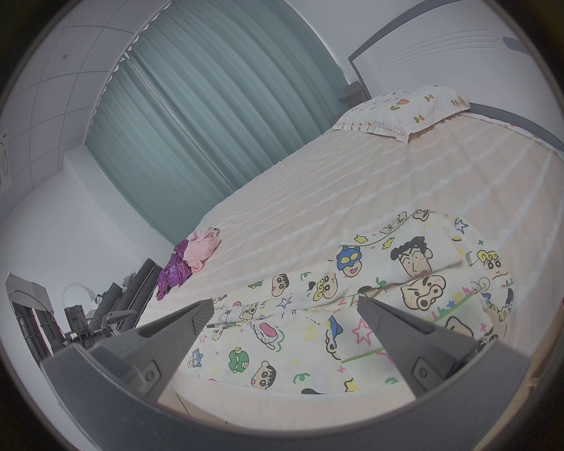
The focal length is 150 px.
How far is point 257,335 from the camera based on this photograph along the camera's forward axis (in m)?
0.207

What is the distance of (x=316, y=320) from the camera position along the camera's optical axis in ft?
0.552

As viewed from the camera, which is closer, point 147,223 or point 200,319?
point 200,319

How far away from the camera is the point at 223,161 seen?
154.8cm

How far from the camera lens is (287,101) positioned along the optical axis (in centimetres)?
119.9

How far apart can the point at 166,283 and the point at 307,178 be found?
0.845 meters

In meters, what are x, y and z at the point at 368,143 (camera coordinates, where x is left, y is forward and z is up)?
(-0.332, 0.492, 0.317)

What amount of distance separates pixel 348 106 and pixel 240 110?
42.12 inches

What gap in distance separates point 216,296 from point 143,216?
2.651 meters

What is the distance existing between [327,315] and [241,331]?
0.152 meters

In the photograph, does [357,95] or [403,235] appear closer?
[403,235]

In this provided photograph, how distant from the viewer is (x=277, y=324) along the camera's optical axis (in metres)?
0.200

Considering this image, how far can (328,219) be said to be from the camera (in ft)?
1.106

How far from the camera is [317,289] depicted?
0.214 meters

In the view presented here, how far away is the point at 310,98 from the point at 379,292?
1687 mm

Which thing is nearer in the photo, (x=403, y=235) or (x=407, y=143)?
(x=403, y=235)

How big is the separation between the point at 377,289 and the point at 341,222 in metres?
0.168

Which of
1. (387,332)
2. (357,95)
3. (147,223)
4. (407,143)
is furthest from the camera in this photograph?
(147,223)

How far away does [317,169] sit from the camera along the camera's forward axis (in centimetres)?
59.3

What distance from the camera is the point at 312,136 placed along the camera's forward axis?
1397mm

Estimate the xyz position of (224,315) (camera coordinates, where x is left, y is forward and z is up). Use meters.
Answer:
(0.120, 0.278, -0.186)

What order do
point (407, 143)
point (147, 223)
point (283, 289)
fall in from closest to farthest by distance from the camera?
1. point (283, 289)
2. point (407, 143)
3. point (147, 223)

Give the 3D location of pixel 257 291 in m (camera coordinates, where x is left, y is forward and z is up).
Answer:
(0.051, 0.298, -0.135)
